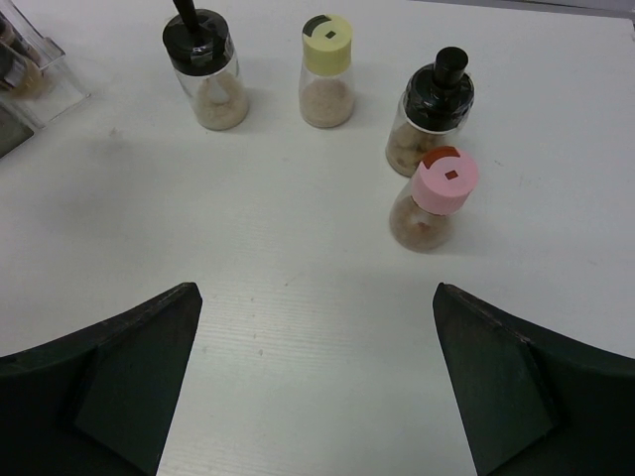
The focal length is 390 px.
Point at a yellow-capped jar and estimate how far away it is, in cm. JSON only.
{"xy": [327, 91], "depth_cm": 39.4}
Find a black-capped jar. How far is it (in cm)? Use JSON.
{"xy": [438, 98], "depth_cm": 32.2}
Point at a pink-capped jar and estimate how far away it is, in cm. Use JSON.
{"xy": [444, 180], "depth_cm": 29.9}
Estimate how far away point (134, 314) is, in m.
0.107
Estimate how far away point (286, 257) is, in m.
0.390
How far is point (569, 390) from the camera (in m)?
0.068
